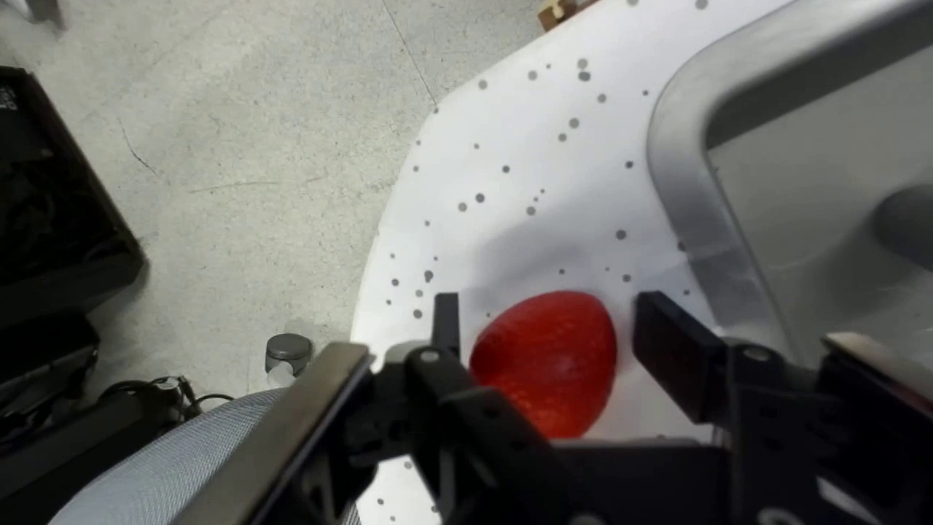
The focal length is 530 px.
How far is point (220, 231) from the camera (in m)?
0.894
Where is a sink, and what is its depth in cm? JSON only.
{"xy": [678, 175], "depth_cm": 15.5}
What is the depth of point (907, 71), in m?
0.197
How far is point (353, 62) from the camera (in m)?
0.753
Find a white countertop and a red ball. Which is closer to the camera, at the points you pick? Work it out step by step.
White countertop: pixel (510, 219), depth ≈ 17.6 cm
Red ball: pixel (549, 349), depth ≈ 15.4 cm
Compare the depths: 15.4 < 17.6
Answer: red ball
